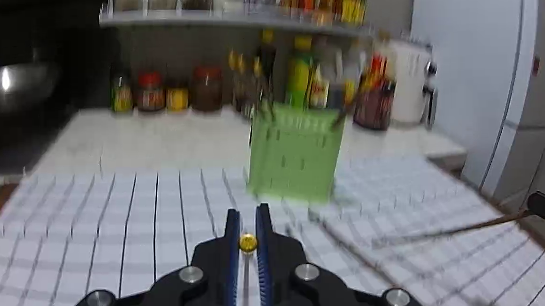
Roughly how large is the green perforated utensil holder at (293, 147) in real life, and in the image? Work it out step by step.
Actual size ≈ 15.5 cm
Opposite edges: (290, 197), (299, 108)
Size in pixels = sqrt((299 - 290)^2 + (197 - 108)^2) = 89 px
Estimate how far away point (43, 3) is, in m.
0.64
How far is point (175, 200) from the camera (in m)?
0.44
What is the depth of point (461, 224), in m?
0.40
